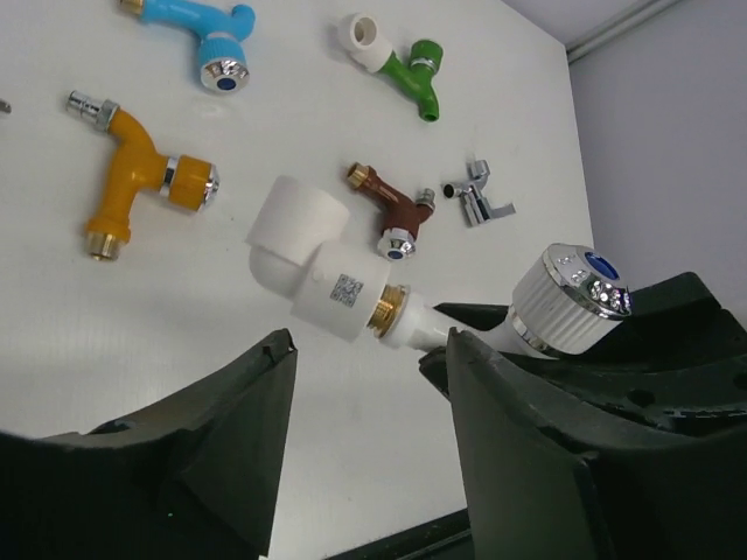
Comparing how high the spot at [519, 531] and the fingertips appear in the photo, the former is lower.
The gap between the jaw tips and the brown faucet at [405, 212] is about 0.325 meters.
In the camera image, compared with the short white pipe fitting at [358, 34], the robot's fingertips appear lower.
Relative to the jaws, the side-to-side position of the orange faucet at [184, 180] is 0.134 meters to the left.
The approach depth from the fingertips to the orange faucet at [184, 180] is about 0.181 meters.
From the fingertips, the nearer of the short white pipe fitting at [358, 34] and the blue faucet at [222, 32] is the blue faucet.
